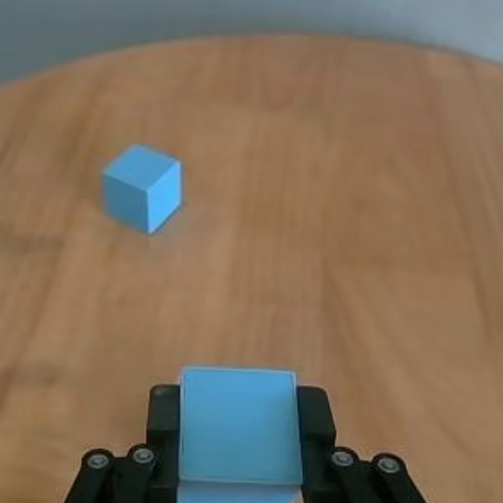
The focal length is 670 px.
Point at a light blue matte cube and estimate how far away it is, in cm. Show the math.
Position in the image: (143, 179)
Edges: (104, 171), (178, 204)
Apparent size = √((178 - 104)² + (204 - 171)²) = 81 px
Actual size ≈ 4.5 cm
Distance from the camera = focal length × actual size / apparent size = 670 × 4.5 / 81 = 37.2 cm
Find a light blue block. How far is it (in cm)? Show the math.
Position in the image: (242, 473)
Edges: (180, 442), (298, 446)
Apparent size = √((298 - 180)² + (446 - 442)²) = 118 px
Actual size ≈ 2.7 cm
Distance from the camera = focal length × actual size / apparent size = 670 × 2.7 / 118 = 15.3 cm
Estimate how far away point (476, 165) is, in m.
0.401
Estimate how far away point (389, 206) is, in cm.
37.5
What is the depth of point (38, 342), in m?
0.304
